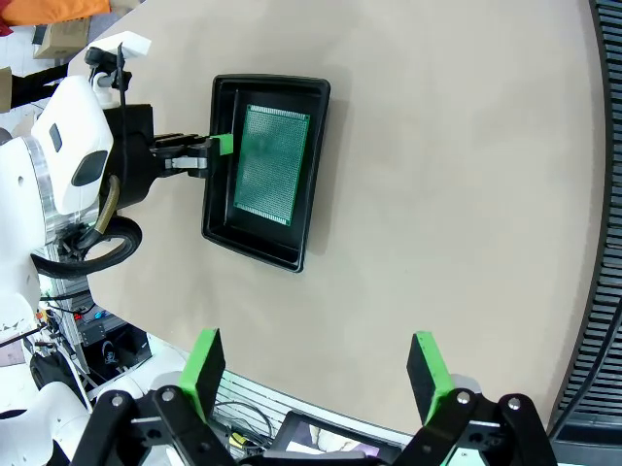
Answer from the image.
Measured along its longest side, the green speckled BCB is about 118mm.
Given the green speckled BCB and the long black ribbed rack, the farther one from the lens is the green speckled BCB.
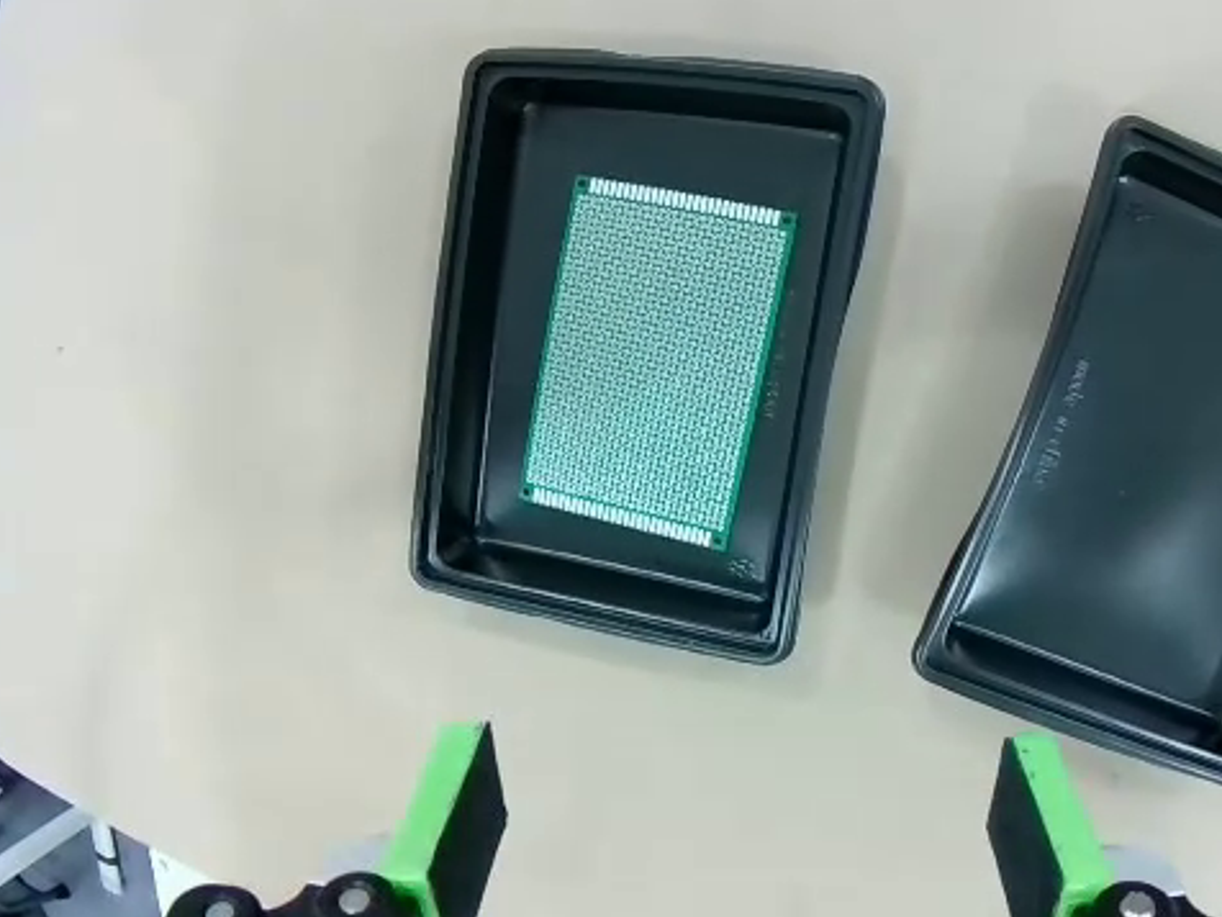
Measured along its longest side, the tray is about 189mm.
